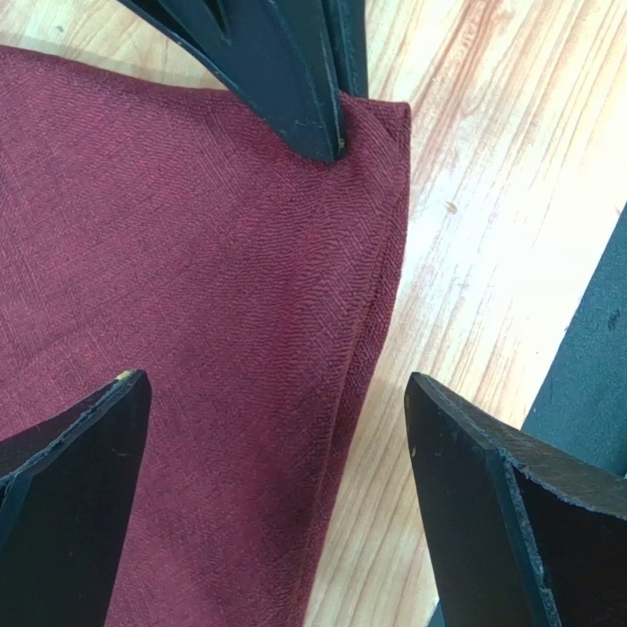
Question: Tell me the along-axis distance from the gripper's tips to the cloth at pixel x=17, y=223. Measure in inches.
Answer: Approx. 2.9 in.

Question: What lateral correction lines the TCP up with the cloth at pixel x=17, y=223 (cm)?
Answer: 9.3 cm left.

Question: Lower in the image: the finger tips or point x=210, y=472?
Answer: Point x=210, y=472.

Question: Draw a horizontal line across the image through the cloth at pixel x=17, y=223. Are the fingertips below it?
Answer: Yes.

